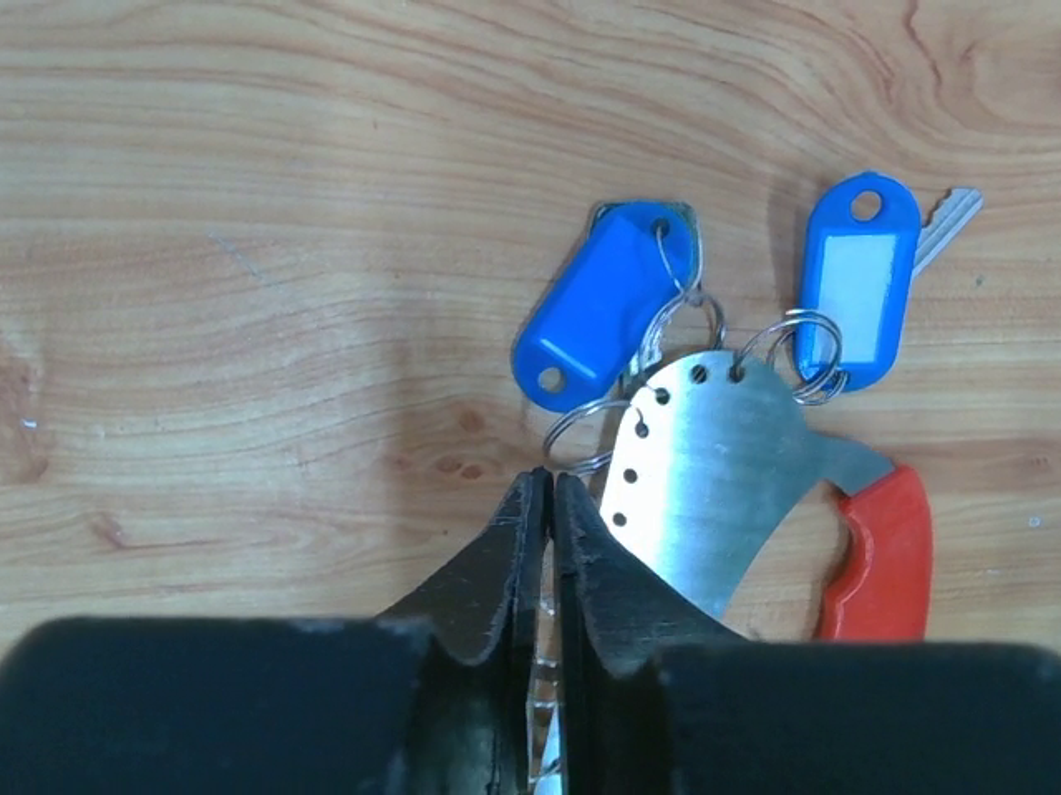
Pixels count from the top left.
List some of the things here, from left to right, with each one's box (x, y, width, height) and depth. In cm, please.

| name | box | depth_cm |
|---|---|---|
| blue key tag | [512, 202, 186, 210] | 14.8 |
| metal key holder | [545, 311, 388, 328] | 15.8 |
| metal key ring | [638, 288, 90, 75] | 15.3 |
| metal key ring | [733, 310, 114, 96] | 16.2 |
| blue key tag | [794, 172, 128, 219] | 15.1 |
| silver key | [913, 187, 72, 91] | 16.2 |

